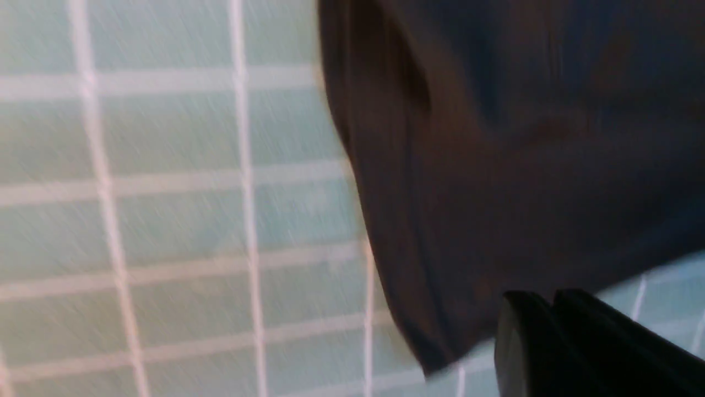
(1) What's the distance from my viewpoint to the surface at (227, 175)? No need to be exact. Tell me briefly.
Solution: Roughly 18cm.
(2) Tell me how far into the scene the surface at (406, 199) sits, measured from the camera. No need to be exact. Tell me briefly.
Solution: Roughly 20cm from the viewpoint.
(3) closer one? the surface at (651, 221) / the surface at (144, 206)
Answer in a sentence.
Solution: The surface at (144, 206) sits closer.
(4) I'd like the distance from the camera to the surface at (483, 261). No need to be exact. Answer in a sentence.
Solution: The surface at (483, 261) sits about 22cm away.
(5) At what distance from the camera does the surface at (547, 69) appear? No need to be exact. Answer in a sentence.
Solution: It's about 20cm away.
